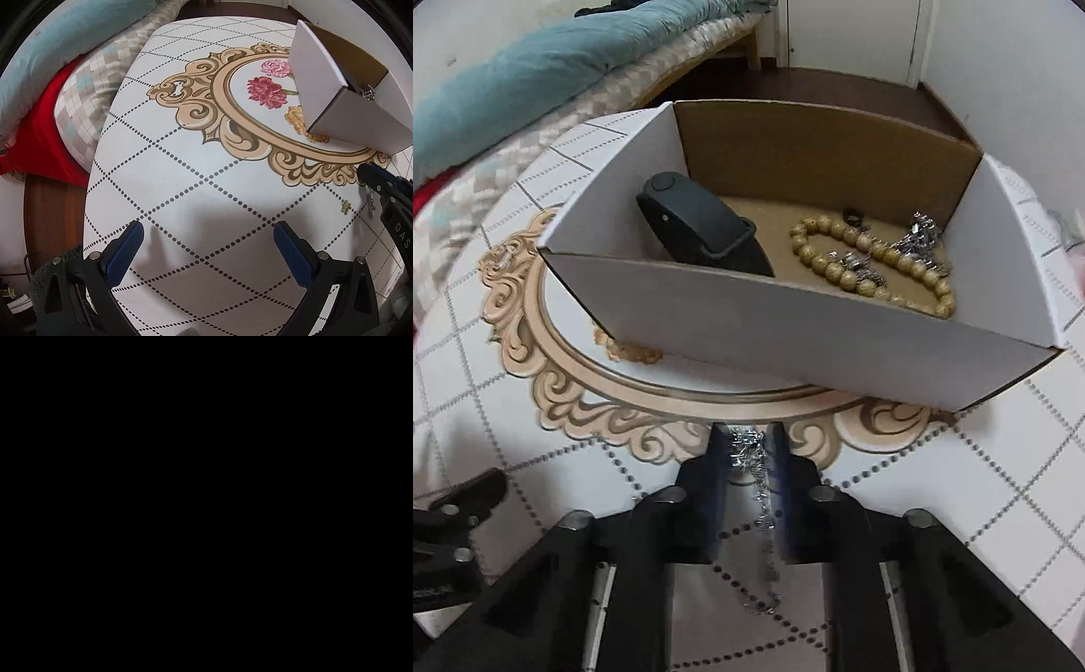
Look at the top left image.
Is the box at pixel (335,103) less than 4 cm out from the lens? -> no
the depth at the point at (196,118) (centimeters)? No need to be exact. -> approximately 15 cm
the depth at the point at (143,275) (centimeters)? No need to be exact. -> approximately 12 cm
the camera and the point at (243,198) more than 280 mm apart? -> no
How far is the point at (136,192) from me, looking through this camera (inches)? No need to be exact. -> approximately 5 in
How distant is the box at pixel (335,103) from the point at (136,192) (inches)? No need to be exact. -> approximately 7 in
